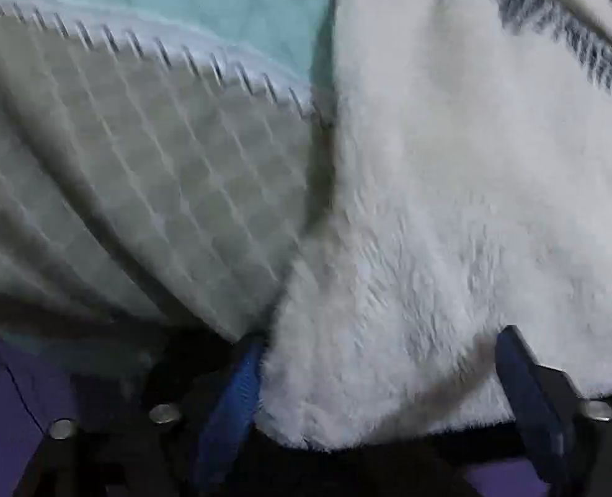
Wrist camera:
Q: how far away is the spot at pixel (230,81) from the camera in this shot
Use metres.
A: 0.111 metres
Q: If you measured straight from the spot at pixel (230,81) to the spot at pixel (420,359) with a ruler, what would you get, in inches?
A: 4.1 inches
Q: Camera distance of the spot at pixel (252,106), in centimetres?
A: 11.2 centimetres
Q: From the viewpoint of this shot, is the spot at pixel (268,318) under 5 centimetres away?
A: No
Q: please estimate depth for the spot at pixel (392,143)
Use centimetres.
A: 12.3 centimetres
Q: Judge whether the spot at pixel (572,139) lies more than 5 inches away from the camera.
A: Yes
